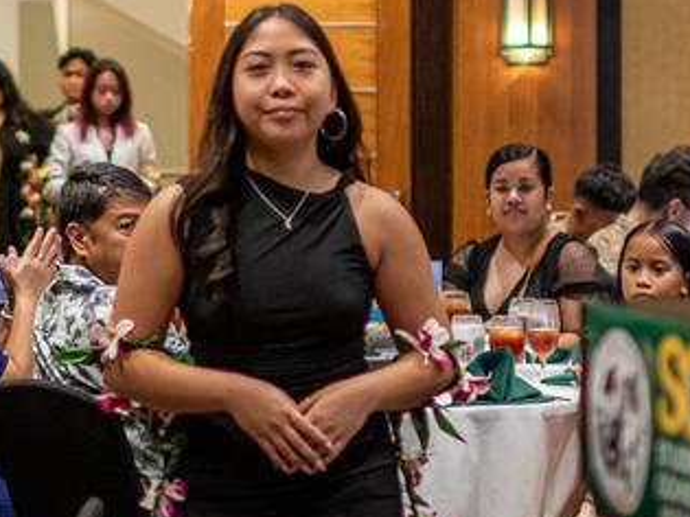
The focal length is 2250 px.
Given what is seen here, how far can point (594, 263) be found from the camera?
6570 millimetres

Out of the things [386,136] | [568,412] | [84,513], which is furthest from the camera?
[386,136]

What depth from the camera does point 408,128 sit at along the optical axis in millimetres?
10792

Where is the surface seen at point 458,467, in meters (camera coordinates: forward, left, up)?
(5.25, -0.26, -0.48)

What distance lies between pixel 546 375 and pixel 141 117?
1137cm

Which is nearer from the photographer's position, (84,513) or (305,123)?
(84,513)

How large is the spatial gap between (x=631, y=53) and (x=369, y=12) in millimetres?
1271

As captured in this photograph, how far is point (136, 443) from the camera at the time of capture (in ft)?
14.9

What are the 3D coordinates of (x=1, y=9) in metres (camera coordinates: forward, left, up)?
(16.79, 2.59, 1.88)

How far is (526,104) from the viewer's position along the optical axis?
10659mm

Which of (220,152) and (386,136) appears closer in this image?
(220,152)

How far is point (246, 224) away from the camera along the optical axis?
3.31 metres

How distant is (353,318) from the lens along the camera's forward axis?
335cm

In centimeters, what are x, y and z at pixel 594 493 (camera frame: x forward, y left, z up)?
(150, -16, -15)

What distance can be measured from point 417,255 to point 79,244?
6.04 ft

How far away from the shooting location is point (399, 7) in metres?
10.9

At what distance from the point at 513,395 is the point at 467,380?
2.51 feet

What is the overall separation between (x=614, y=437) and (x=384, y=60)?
9446 millimetres

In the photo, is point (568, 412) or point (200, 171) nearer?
point (200, 171)

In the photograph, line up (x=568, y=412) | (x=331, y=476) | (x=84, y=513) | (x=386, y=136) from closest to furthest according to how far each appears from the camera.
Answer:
(x=84, y=513), (x=331, y=476), (x=568, y=412), (x=386, y=136)

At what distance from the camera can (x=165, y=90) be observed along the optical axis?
16871 mm

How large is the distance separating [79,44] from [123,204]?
464 inches

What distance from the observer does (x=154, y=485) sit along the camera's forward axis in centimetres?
337
